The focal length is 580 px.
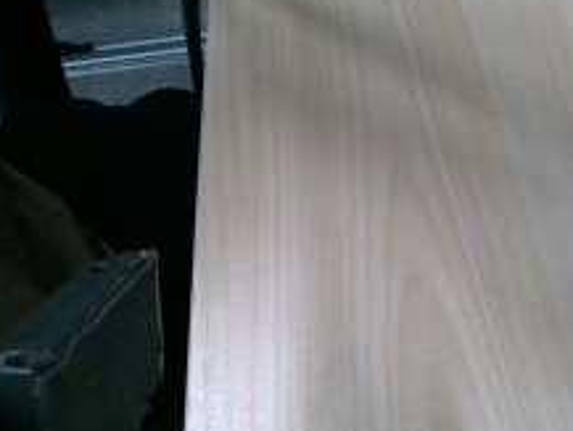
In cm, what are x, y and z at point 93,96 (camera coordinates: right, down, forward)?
(-38.8, -24.0, 120.0)

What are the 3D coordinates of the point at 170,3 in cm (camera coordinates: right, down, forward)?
(-25.8, -47.4, 132.6)

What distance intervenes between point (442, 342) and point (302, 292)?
0.139 feet

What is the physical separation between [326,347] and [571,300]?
0.229ft

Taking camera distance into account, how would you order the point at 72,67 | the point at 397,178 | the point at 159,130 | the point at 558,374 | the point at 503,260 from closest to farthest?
1. the point at 558,374
2. the point at 503,260
3. the point at 397,178
4. the point at 159,130
5. the point at 72,67

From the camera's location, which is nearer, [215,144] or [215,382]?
[215,382]

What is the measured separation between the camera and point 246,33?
0.236m

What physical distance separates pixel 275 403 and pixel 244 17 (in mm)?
160

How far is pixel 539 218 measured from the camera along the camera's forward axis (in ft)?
0.558

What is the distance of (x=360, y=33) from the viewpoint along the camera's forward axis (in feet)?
0.746

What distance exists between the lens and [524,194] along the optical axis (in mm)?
176

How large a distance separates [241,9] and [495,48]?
105mm

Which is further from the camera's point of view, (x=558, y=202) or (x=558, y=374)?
(x=558, y=202)

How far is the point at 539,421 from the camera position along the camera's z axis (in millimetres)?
138

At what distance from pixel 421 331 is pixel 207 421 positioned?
0.205 feet

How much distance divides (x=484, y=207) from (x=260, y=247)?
7.1 cm

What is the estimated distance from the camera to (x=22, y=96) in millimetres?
481

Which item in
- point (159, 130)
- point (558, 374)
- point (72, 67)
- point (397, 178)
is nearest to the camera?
point (558, 374)

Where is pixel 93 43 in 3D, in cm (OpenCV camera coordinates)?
(-41.4, -37.1, 128.6)

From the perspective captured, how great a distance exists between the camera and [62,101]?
14.33 inches

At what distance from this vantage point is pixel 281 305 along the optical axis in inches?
6.58

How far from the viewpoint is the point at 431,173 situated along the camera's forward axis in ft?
0.608
